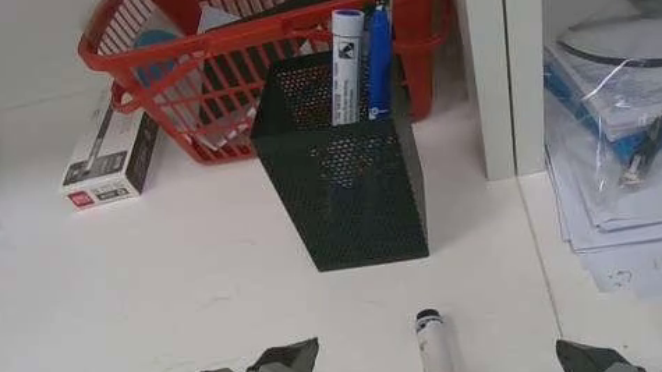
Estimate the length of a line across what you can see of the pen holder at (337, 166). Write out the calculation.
Actual span ≈ 12.4 cm
Edges: (317, 55), (356, 264)
Apparent span = √((356 − 317)² + (264 − 55)²) = 213 px
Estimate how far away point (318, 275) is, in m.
0.342
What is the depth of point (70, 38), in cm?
51.0
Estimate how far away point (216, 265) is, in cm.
36.4
